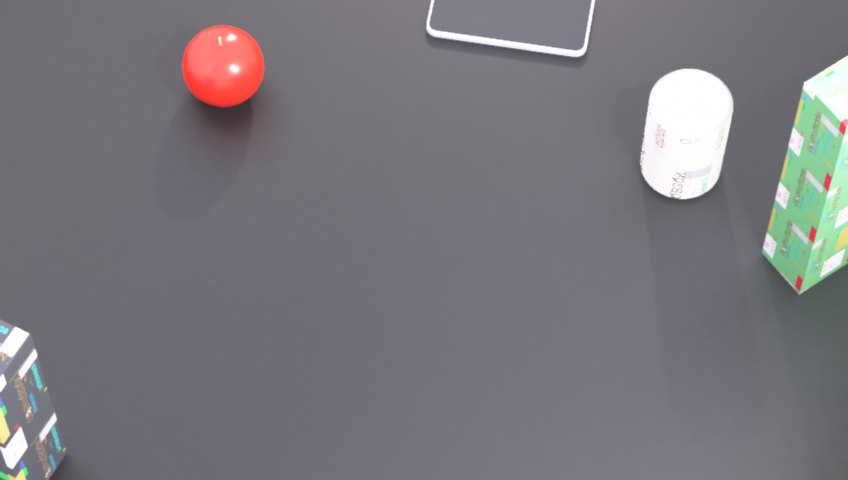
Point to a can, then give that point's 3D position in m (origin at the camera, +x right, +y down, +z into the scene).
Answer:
(686,133), at (0.231, -0.094, 2.037)

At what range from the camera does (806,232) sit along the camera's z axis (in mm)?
2001

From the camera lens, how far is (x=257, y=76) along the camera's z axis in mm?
2148

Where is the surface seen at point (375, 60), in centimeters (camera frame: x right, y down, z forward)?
(-4.6, -17.1, 220.8)

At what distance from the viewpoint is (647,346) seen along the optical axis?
2.05 metres

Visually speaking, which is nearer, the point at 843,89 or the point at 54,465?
the point at 843,89

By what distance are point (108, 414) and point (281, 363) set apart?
15.7 centimetres

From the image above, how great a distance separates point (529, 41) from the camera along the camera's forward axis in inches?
87.00

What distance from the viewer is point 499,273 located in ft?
6.85

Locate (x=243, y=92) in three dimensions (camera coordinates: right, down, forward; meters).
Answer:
(-0.167, -0.137, 2.143)

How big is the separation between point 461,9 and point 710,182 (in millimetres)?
303

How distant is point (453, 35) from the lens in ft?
7.27

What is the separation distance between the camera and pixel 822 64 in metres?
2.21

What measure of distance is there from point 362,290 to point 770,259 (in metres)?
0.37

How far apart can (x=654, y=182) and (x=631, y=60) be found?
0.15 m

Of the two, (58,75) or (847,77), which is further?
(58,75)

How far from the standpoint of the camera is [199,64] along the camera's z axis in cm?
213.1

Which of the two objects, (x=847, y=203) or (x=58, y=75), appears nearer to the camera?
(x=847, y=203)
